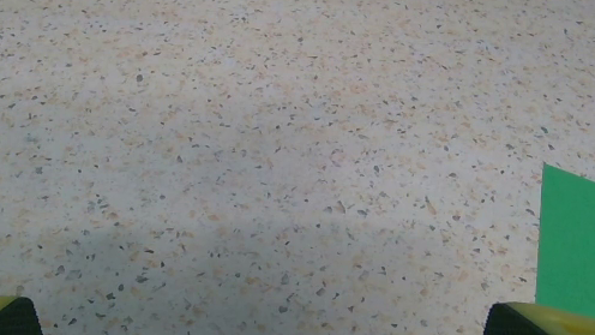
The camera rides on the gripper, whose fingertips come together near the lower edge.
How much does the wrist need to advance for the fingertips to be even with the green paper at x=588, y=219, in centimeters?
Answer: roughly 10.6 centimeters
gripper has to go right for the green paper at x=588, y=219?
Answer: yes
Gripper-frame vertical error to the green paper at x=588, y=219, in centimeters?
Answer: 4.8 centimeters down
